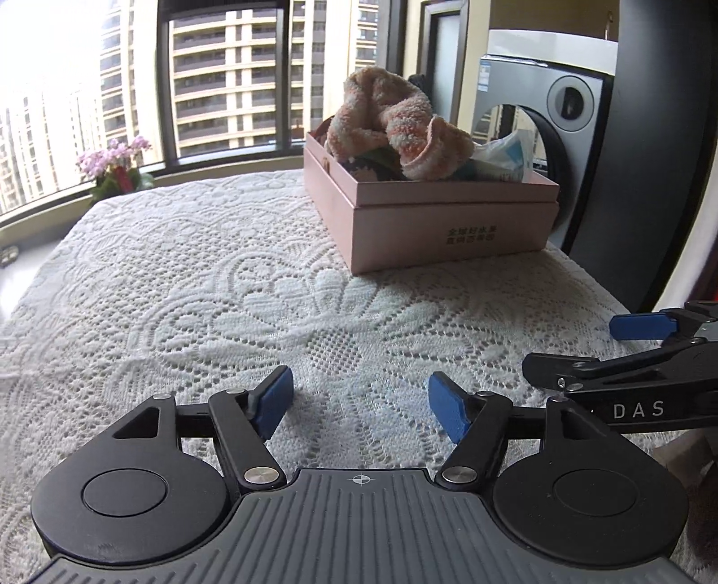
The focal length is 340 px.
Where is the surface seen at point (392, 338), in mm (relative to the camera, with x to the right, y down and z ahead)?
(18, 25, 192)

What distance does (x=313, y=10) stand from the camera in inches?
53.40

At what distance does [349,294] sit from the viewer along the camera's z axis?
223 mm

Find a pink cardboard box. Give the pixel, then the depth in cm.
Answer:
(449, 216), 23.2 cm

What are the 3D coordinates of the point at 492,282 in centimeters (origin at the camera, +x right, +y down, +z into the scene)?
(10.1, -1.0, 24.3)

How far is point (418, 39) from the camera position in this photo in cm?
144.6

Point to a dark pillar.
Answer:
[660, 135]

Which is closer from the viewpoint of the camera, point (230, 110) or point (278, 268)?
point (278, 268)

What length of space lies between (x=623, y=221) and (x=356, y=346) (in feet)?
3.111

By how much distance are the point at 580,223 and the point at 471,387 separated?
99.7cm

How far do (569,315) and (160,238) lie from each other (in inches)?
14.00

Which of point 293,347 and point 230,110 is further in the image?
point 230,110

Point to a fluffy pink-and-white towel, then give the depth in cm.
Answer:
(391,121), 22.1 cm

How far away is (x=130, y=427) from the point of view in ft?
0.229

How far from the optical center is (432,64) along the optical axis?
1458mm

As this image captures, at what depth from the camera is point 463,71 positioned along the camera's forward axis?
1227 millimetres

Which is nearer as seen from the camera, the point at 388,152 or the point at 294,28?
the point at 388,152

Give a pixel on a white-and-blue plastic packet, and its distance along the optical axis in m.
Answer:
(505,155), 0.234 m

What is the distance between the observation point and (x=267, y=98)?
5.308 feet

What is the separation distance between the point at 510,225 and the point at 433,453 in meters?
0.200

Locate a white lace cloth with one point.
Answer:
[202,279]

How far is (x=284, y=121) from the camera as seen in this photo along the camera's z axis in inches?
66.98
